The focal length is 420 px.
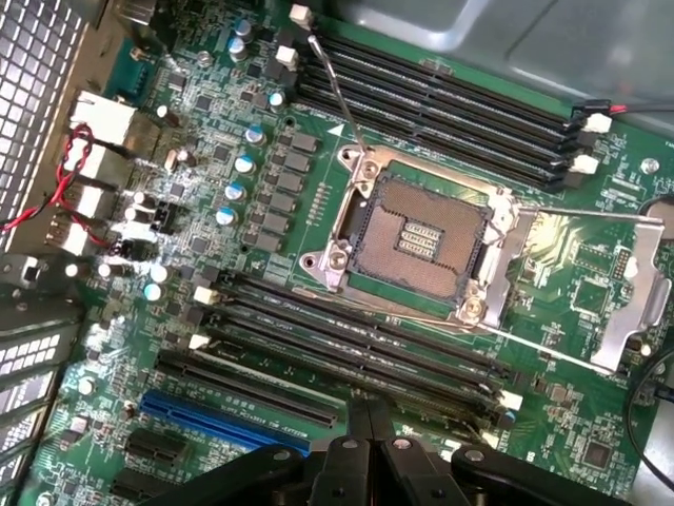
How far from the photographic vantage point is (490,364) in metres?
0.201

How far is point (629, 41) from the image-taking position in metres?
0.158

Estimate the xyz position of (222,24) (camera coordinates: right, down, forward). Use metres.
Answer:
(-0.057, -0.117, 0.206)

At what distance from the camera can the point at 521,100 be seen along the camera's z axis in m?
0.207

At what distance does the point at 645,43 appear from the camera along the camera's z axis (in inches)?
6.14

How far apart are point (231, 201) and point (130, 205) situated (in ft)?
0.163

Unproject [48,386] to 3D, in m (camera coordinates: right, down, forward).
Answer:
(-0.137, 0.061, 0.195)

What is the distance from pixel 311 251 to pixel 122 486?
142mm

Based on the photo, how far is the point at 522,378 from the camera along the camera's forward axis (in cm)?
18.9

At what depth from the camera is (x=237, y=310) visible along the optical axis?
0.202 meters

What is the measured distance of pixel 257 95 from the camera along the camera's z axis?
0.668 ft

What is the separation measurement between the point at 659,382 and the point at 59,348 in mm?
290

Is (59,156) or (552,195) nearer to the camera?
(59,156)

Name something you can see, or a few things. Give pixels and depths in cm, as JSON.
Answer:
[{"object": "open processor socket", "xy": [417, 237], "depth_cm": 20.6}]

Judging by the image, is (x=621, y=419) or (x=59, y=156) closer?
(x=59, y=156)

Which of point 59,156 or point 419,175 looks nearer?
point 59,156

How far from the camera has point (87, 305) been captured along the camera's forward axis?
7.98 inches
